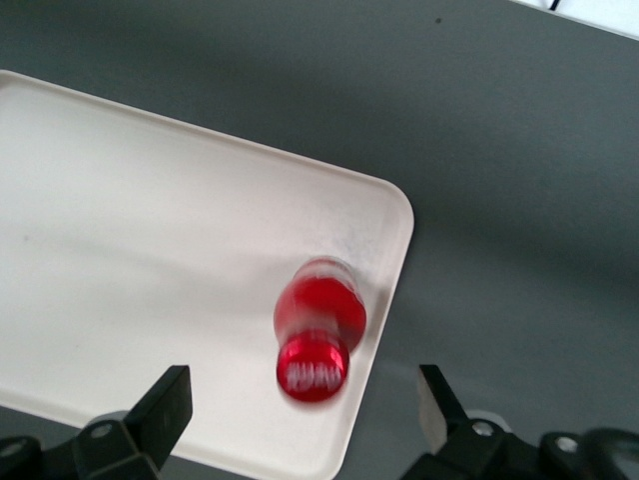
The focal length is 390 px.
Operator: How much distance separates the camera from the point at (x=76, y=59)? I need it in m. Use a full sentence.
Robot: The range from the camera to the point at (x=76, y=59) is 0.318 m.
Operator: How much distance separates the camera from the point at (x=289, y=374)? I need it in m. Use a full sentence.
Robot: The range from the camera to the point at (x=289, y=374) is 0.162 m.
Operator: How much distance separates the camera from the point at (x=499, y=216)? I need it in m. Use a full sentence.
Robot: The range from the camera to the point at (x=499, y=216) is 0.323 m.
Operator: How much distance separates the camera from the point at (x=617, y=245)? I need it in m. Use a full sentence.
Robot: The range from the camera to the point at (x=617, y=245) is 0.324 m.
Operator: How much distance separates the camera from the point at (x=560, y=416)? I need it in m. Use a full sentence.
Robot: The range from the camera to the point at (x=560, y=416) is 0.331 m.
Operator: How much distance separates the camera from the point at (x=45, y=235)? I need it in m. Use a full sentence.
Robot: The range from the camera to the point at (x=45, y=235) is 0.324 m.
